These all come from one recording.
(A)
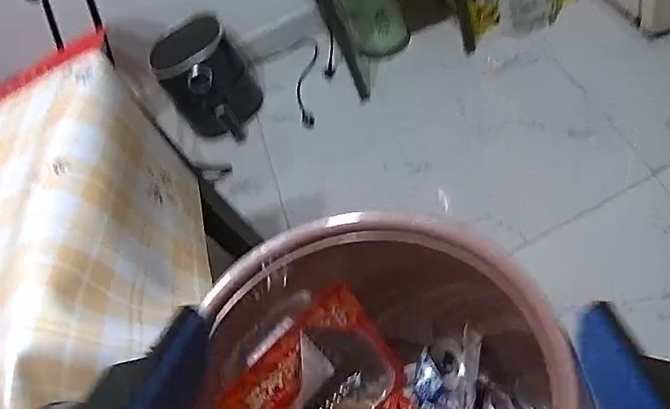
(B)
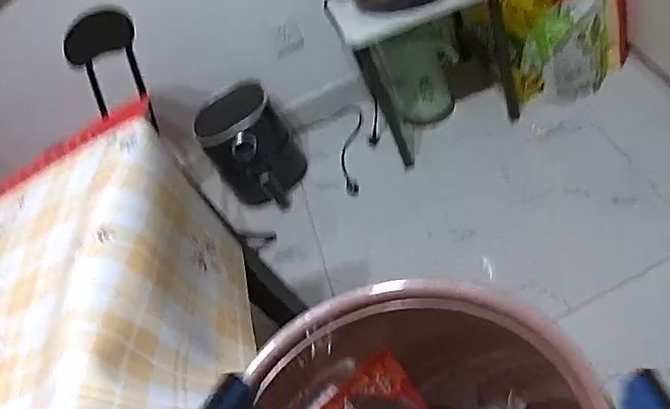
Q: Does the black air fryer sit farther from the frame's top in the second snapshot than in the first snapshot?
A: yes
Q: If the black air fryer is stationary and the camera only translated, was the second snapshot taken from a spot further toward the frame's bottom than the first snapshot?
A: no
